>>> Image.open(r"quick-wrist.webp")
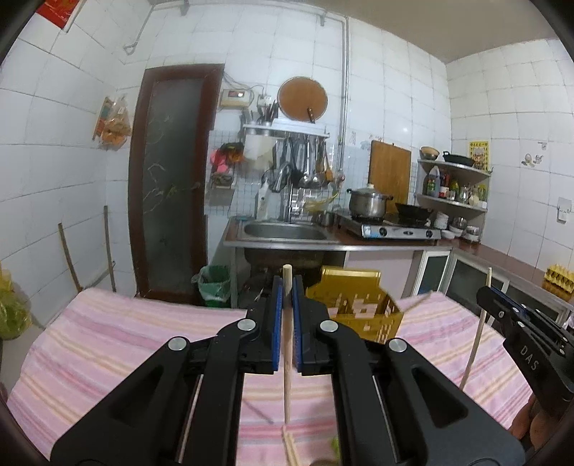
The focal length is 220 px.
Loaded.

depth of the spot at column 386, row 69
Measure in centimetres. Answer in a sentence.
In this image, the depth of the spot at column 386, row 69 is roughly 147 centimetres.

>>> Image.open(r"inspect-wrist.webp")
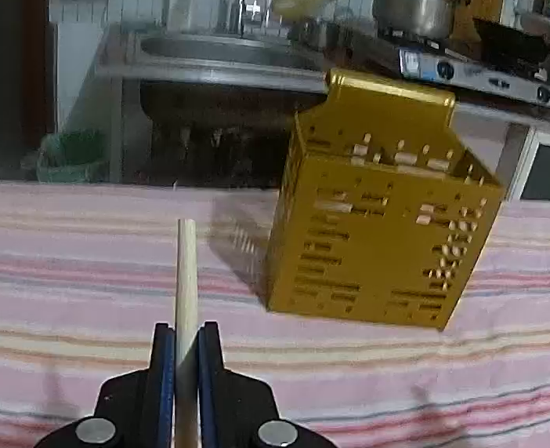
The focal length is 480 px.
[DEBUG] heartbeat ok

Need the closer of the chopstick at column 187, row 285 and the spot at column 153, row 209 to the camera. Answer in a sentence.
Looking at the chopstick at column 187, row 285 and the spot at column 153, row 209, the camera sits closer to the chopstick at column 187, row 285.

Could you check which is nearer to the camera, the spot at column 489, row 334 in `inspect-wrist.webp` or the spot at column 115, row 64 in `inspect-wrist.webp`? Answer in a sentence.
Looking at the spot at column 489, row 334 in `inspect-wrist.webp` and the spot at column 115, row 64 in `inspect-wrist.webp`, the camera sits closer to the spot at column 489, row 334 in `inspect-wrist.webp`.

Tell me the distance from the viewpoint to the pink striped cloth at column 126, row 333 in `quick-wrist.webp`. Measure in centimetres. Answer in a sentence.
The camera is separated from the pink striped cloth at column 126, row 333 in `quick-wrist.webp` by 30 centimetres.

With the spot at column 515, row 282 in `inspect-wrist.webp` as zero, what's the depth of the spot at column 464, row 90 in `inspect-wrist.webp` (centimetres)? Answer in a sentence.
The spot at column 464, row 90 in `inspect-wrist.webp` sits deeper in the scene than the spot at column 515, row 282 in `inspect-wrist.webp`, by 81 centimetres.

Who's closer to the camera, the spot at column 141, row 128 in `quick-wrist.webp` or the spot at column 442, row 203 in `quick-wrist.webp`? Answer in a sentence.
For the spot at column 141, row 128 in `quick-wrist.webp` versus the spot at column 442, row 203 in `quick-wrist.webp`, closer to the camera is the spot at column 141, row 128 in `quick-wrist.webp`.

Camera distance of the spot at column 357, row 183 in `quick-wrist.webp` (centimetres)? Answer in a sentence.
The distance between the lens and the spot at column 357, row 183 in `quick-wrist.webp` is 165 centimetres.

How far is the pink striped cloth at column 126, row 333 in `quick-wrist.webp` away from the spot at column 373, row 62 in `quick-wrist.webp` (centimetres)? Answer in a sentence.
The 3D distance between the pink striped cloth at column 126, row 333 in `quick-wrist.webp` and the spot at column 373, row 62 in `quick-wrist.webp` comes to 229 centimetres.

